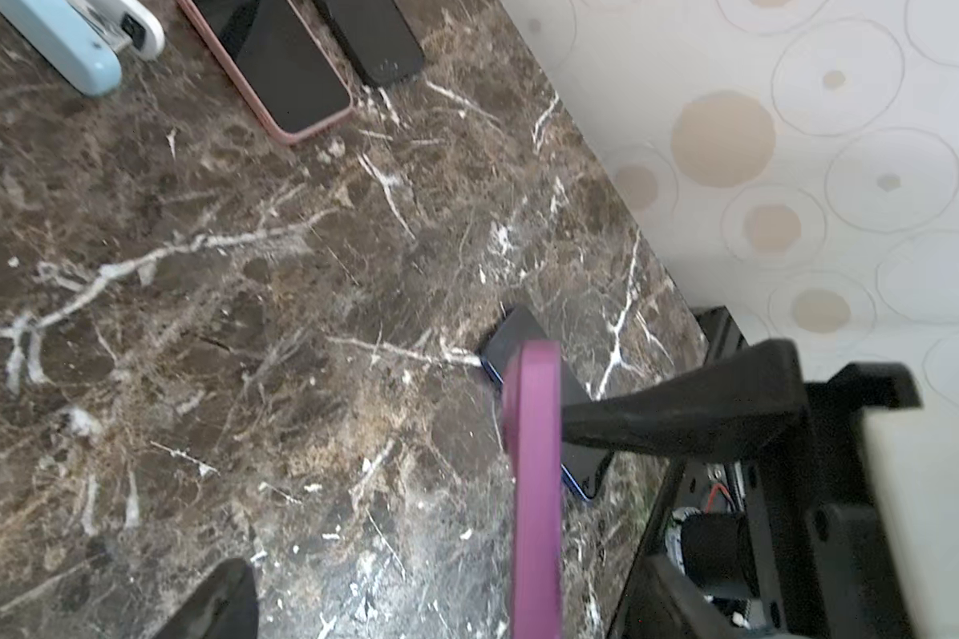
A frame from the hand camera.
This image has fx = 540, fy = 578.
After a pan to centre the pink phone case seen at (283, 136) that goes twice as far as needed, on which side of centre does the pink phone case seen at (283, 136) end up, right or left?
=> right
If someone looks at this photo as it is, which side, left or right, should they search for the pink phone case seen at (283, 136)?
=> left
